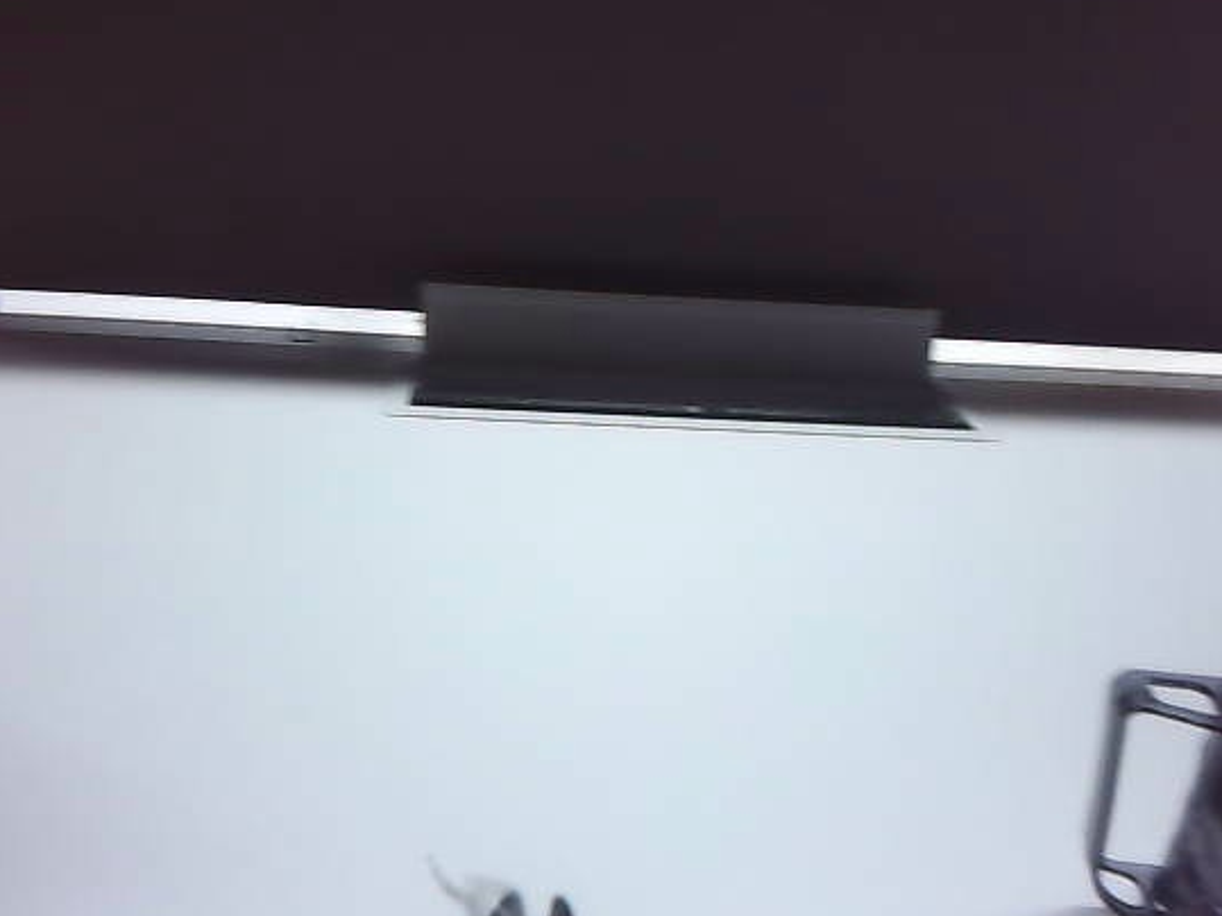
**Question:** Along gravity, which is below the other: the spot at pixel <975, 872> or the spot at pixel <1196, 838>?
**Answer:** spot at pixel <975, 872>

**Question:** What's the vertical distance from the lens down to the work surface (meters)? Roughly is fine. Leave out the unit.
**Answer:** 0.24

